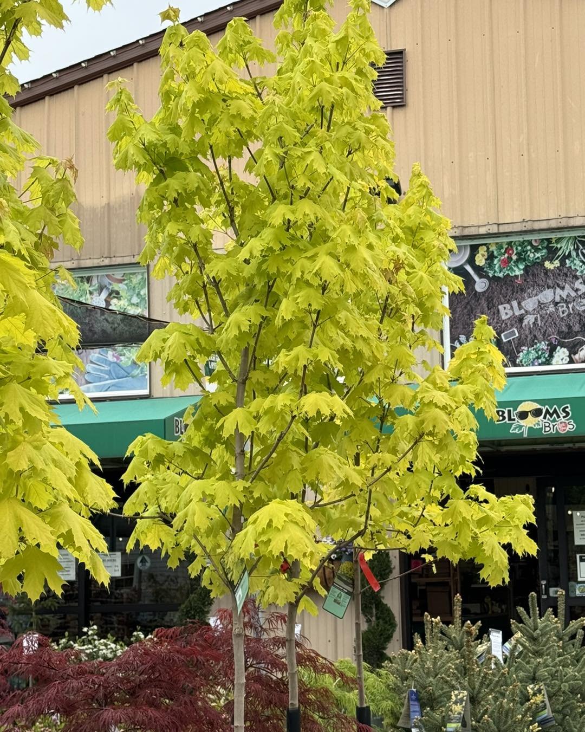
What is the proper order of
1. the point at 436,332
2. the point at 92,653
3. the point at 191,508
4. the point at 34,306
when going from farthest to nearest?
1. the point at 436,332
2. the point at 92,653
3. the point at 191,508
4. the point at 34,306

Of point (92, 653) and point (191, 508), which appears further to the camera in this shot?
point (92, 653)

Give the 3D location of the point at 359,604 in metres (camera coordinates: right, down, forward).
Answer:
(0.58, 2.05, 9.06)

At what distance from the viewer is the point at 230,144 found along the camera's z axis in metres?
6.70

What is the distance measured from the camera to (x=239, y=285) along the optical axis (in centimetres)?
685

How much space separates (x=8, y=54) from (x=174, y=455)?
104 inches

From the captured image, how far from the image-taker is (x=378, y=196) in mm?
7969

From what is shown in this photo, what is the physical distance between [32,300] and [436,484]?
4661mm

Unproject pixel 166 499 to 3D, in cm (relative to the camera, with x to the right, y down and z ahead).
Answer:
(-78, 82, 651)

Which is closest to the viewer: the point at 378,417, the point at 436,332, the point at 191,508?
the point at 191,508

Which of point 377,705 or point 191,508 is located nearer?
point 191,508

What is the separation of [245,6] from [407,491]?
29.2 ft

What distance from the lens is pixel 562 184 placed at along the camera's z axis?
13.3m

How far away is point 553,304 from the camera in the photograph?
13.2 m

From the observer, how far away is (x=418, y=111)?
13859mm

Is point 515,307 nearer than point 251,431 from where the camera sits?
No

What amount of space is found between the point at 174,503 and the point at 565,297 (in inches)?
320

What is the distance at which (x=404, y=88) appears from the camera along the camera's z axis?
13.9 m

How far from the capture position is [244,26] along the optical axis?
275 inches

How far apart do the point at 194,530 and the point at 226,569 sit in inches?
23.4

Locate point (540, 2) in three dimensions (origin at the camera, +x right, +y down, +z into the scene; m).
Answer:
(3.17, -4.65, 13.50)

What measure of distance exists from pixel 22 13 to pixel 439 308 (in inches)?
154

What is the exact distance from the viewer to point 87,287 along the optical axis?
15.1 meters
